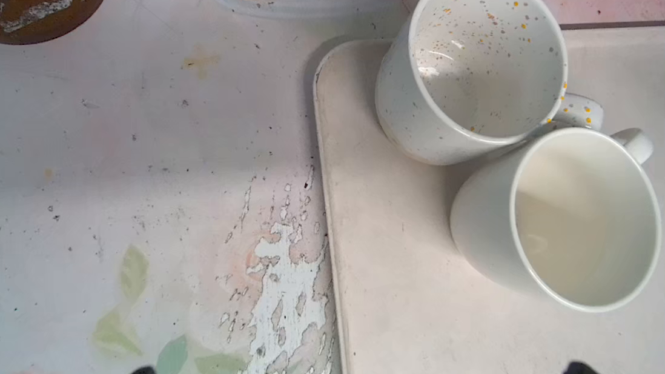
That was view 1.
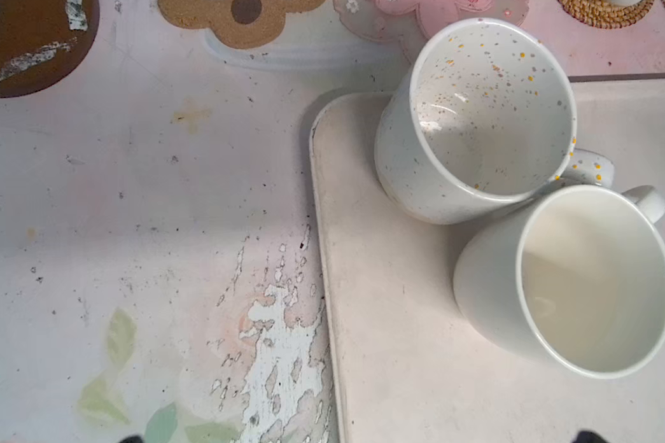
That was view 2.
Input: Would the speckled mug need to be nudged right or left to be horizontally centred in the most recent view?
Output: Left
